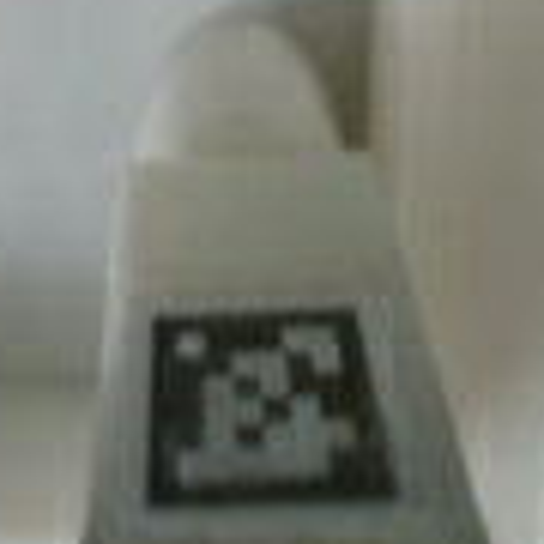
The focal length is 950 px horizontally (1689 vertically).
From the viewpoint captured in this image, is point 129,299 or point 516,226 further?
point 516,226

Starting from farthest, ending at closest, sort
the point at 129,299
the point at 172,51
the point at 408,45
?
the point at 172,51 > the point at 408,45 > the point at 129,299

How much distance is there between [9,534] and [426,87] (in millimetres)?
66

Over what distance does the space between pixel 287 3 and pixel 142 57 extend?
22 mm

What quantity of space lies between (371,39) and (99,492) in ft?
0.268

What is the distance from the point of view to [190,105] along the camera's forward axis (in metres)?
0.132

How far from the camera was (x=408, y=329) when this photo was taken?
0.094 metres

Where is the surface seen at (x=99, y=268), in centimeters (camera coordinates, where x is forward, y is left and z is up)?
(14.9, 2.7, 0.0)

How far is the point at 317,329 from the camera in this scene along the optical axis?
3.67 inches

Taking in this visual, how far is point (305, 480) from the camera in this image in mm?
79

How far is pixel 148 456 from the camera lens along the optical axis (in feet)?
0.253

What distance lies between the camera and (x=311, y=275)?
0.099 m

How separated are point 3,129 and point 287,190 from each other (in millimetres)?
54

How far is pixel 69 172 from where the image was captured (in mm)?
145

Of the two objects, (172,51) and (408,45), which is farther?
(172,51)

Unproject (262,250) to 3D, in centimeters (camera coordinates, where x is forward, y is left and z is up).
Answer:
(10.2, 0.1, 0.1)

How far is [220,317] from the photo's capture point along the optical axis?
94 mm

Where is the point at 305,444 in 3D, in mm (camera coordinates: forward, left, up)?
(82, -3, -8)

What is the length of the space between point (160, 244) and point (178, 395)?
19 mm

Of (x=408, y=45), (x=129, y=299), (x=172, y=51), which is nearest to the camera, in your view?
(x=129, y=299)

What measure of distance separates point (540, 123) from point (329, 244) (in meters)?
0.034

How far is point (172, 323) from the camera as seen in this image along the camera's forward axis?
9.3cm
